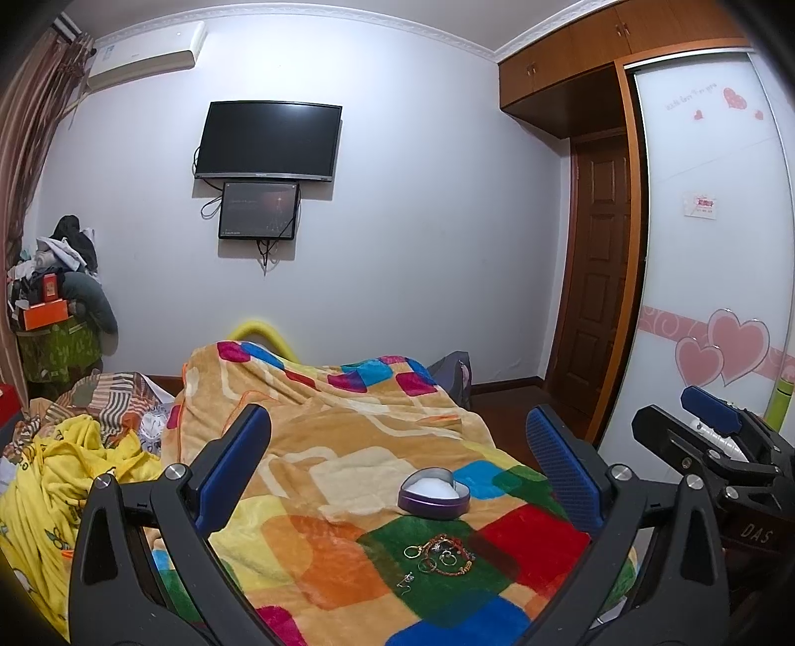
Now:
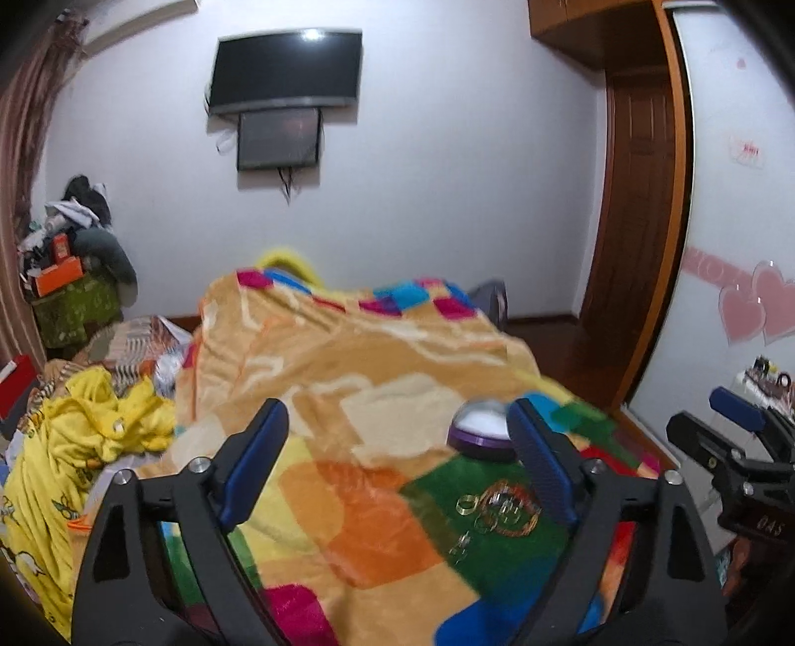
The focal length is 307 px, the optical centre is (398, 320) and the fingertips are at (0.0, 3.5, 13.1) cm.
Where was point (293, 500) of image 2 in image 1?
[273, 544]
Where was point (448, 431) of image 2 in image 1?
[399, 495]
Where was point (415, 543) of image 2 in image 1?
[368, 578]
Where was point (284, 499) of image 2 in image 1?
[266, 543]
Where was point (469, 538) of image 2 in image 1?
[413, 576]
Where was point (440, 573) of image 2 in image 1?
[389, 601]
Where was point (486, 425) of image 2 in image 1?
[433, 489]
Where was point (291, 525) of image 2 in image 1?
[272, 562]
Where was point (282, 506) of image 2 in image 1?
[265, 548]
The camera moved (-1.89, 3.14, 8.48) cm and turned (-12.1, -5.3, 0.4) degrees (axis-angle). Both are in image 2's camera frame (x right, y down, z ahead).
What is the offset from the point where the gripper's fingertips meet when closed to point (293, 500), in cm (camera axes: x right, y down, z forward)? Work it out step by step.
Match in image 1: (273, 544)
Lens distortion: too large to triangulate
Depth by eye ≈ 21.6 cm
Right of the camera ≈ -8.8 cm
Down from the camera ≈ 15.2 cm
From the fingertips = (right, down, depth) − fingertips = (-8.8, 15.2, 21.6) − (0.0, 3.5, 13.1) = (-8.8, 11.7, 8.5) cm
Between the fingers? no
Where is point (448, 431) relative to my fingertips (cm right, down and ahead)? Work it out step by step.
Match in image 1: (399, 495)
Lens distortion: too large to triangulate
Depth by eye ≈ 33.6 cm
Right of the camera ≈ 5.9 cm
Down from the camera ≈ 12.9 cm
From the fingertips = (right, down, depth) − fingertips = (5.9, 12.9, 33.6) − (0.0, 3.5, 13.1) = (5.9, 9.4, 20.5) cm
Between the fingers? no
